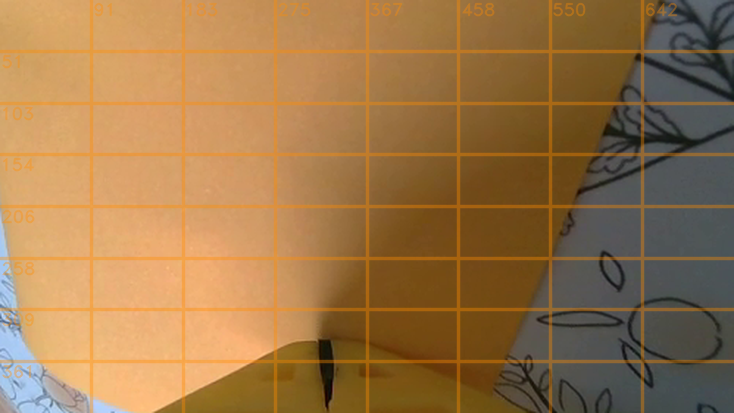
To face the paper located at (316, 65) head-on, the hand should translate 0.2 centimeters to the left and 5.1 centimeters up.
